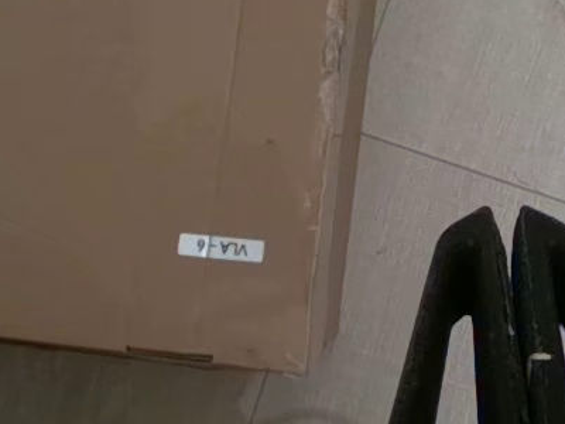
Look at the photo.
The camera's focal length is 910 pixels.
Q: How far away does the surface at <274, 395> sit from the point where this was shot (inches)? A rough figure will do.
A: 25 inches
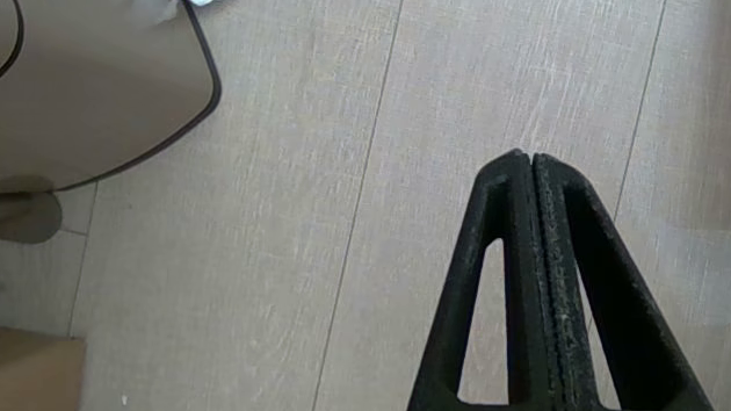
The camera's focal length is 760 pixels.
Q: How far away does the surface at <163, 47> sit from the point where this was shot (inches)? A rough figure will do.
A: 22 inches
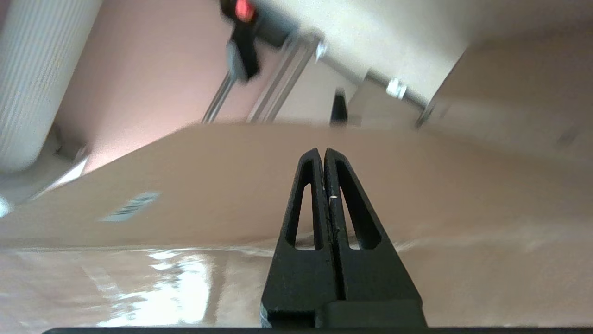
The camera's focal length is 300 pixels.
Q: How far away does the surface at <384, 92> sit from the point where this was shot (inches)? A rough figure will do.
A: 38 inches
